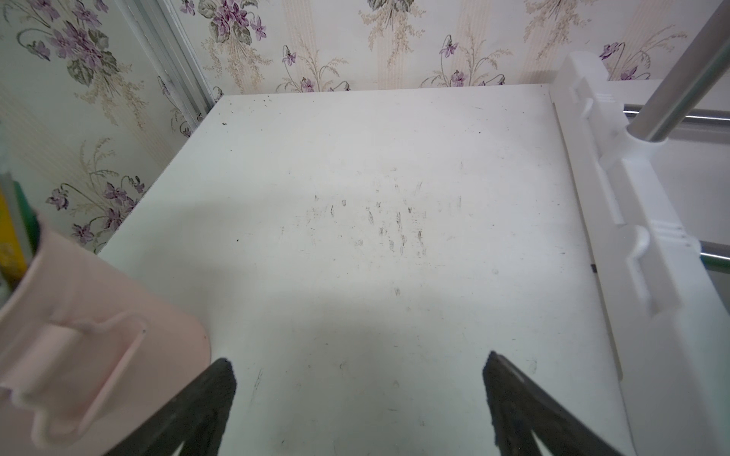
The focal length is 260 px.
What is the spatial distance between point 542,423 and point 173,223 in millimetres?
301

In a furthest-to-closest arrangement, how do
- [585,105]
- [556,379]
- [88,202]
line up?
[88,202] → [585,105] → [556,379]

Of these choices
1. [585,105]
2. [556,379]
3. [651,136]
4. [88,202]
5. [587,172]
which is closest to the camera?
[556,379]

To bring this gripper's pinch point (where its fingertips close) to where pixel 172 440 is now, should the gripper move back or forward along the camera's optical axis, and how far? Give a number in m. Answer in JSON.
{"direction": "back", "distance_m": 0.030}

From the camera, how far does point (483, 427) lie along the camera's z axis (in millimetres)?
140

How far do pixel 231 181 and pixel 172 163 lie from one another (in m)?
0.09

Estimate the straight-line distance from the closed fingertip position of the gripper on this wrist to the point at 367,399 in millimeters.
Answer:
75

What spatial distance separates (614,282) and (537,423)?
6.10 inches

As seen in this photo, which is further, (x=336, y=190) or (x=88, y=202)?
(x=88, y=202)

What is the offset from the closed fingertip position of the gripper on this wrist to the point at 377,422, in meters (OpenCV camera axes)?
(0.010, 0.055, 0.050)

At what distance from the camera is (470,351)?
6.43 inches

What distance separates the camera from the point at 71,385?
0.09m

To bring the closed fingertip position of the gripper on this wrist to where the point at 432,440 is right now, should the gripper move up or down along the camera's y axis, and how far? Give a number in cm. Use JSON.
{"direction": "down", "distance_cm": 6.0}

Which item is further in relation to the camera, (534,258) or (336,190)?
(336,190)

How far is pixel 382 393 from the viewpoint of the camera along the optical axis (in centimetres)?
15.4

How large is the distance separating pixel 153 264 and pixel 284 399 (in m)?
0.17

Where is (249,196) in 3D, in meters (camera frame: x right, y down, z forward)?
(-0.116, -0.027, 0.267)

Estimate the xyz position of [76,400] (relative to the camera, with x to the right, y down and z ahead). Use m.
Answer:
(-0.105, 0.061, 0.095)

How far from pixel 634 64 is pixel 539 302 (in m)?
0.41

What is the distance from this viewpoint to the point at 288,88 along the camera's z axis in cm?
41.0

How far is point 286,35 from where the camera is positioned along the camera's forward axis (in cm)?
36.1

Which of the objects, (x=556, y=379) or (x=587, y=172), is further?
(x=587, y=172)

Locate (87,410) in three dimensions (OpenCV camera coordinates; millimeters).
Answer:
(-106, 67, 99)

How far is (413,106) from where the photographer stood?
345 millimetres

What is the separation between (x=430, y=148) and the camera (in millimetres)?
289

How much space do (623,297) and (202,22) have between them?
529mm

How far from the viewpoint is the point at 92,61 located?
0.29 m
